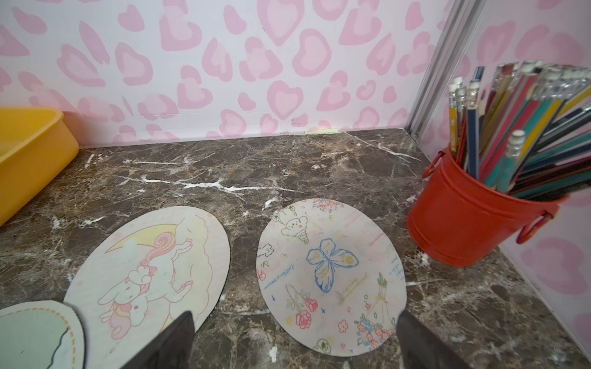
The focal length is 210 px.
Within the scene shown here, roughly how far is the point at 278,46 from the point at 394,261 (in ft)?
1.207

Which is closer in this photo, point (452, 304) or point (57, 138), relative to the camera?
point (452, 304)

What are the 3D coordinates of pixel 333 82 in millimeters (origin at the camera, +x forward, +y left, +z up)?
(414, -82, 191)

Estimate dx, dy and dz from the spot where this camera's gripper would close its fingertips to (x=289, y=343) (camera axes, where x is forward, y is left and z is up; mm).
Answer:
(108, 9, -94)

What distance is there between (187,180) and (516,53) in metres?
0.525

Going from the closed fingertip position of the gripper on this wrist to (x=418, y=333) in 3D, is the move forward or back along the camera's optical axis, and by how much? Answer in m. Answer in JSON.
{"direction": "back", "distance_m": 0.018}

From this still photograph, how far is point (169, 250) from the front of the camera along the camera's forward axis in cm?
26.5

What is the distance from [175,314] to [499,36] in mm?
559

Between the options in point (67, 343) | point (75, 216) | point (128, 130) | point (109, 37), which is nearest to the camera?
point (67, 343)

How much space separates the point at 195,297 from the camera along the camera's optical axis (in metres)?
0.228

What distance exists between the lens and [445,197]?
0.717ft

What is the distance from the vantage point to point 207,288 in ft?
0.769

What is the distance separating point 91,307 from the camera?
22.2cm

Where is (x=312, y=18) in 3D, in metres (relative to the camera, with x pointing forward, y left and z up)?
(0.346, -0.033, 0.259)

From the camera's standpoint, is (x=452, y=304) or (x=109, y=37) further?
(x=109, y=37)

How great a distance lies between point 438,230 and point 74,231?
0.468 meters

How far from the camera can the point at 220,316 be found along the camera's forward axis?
21.8cm

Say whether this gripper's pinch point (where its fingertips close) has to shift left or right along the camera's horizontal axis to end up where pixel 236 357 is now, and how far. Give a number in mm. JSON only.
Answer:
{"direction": "left", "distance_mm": 58}

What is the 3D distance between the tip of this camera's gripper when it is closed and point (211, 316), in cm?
17.2

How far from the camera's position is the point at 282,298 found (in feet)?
0.745

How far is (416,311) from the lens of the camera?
221 mm

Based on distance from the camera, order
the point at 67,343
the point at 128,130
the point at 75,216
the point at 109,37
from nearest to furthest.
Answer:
1. the point at 67,343
2. the point at 75,216
3. the point at 109,37
4. the point at 128,130

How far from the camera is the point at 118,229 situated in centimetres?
28.3

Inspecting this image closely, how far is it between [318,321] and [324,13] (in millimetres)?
417

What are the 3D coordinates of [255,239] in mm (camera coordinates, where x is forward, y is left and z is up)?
(278, 50, -68)

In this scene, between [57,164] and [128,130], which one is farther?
[128,130]

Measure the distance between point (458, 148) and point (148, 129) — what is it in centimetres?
52.8
